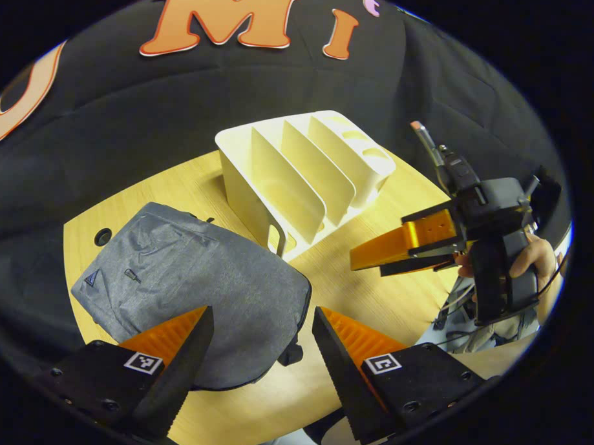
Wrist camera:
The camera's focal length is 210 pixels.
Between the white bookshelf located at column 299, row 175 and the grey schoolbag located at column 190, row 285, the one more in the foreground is the grey schoolbag.
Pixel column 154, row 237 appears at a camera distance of 33.4 cm.
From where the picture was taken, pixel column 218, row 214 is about 44.7 cm away.
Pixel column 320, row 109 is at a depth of 66.1 cm.
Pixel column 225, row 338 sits 24.0 cm from the camera.
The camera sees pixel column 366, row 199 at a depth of 51.1 cm.
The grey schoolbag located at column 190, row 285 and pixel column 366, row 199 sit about 45.4 cm from each other.
